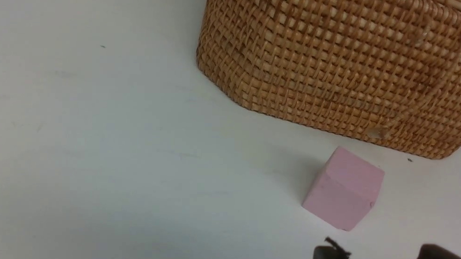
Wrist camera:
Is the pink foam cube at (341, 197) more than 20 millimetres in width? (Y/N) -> Y
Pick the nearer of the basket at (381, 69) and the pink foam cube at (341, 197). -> the pink foam cube
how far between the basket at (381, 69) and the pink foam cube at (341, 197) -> about 4.2 inches
